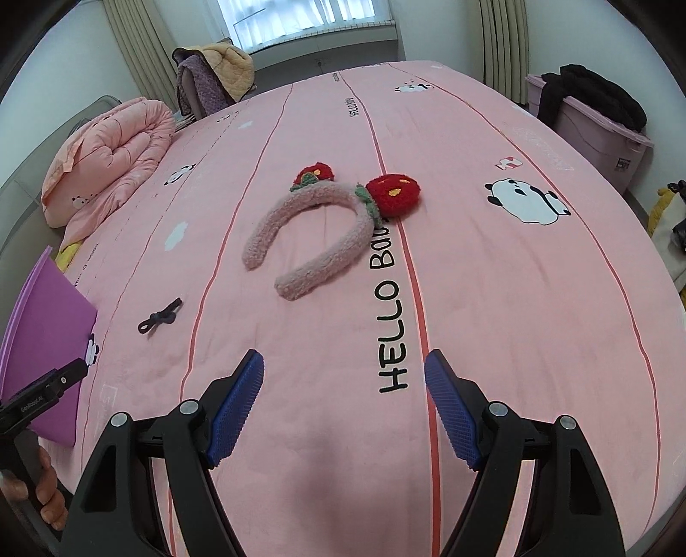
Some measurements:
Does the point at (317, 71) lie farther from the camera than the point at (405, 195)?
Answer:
yes
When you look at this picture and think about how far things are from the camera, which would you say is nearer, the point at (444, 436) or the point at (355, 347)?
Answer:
the point at (444, 436)
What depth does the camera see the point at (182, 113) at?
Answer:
roughly 46.6 in
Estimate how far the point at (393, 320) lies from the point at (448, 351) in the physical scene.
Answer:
roughly 2.2 in
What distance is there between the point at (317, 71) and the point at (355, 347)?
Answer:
roughly 114.3 in
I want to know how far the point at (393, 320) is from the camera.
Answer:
roughly 9.0 in
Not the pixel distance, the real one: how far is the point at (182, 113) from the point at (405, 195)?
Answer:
roughly 71.2 in
